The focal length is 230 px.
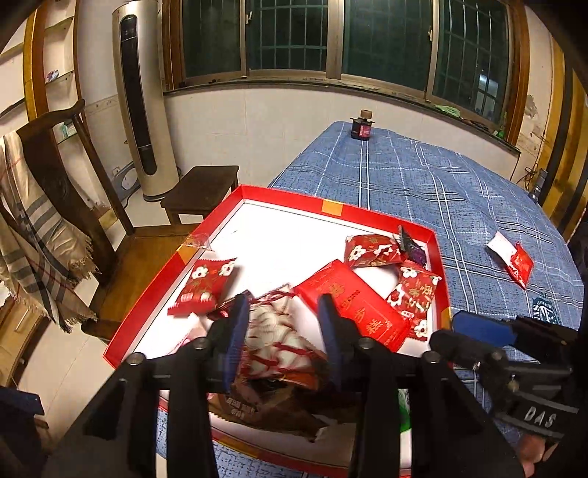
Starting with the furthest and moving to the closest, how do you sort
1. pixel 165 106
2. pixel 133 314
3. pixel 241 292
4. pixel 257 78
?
pixel 165 106 > pixel 257 78 > pixel 241 292 > pixel 133 314

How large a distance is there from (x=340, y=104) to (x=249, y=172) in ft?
2.894

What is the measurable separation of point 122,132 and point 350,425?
2181 millimetres

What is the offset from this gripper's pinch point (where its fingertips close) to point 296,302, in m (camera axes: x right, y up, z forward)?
(0.012, -0.018, 0.060)

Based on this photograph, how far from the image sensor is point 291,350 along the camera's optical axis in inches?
4.34

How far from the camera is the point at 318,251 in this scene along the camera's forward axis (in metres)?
0.242

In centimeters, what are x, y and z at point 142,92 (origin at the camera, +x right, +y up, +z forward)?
(-97.7, 103.5, 108.8)

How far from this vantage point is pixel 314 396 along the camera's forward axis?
9.5 cm

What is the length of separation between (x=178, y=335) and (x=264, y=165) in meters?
1.619

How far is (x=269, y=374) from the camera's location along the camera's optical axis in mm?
101

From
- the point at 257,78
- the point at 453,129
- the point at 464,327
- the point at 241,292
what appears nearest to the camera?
the point at 464,327

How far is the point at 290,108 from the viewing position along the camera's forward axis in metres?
1.297

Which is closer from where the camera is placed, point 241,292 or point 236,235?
point 241,292

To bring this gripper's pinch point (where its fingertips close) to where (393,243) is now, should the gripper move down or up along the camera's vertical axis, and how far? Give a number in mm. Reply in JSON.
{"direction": "up", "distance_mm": 32}

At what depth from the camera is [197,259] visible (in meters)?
0.219

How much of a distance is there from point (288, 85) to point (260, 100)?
0.749ft

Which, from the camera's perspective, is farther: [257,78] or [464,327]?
[257,78]

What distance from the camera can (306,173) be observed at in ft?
1.240

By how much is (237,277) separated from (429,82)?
5.080 ft

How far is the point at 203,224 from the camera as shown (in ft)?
0.765

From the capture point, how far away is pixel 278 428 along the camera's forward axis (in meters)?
0.081

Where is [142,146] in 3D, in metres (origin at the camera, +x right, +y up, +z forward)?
(-1.066, 0.717, 1.372)

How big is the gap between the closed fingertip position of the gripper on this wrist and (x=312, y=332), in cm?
6.2

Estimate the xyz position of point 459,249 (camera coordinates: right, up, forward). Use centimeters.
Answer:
(26.2, -1.2, 26.0)

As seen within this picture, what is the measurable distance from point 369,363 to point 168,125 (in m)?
2.178

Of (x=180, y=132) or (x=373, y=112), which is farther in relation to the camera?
(x=180, y=132)

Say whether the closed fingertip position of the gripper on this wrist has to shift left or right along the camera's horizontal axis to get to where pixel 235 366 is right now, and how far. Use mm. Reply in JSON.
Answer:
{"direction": "left", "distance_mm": 17}
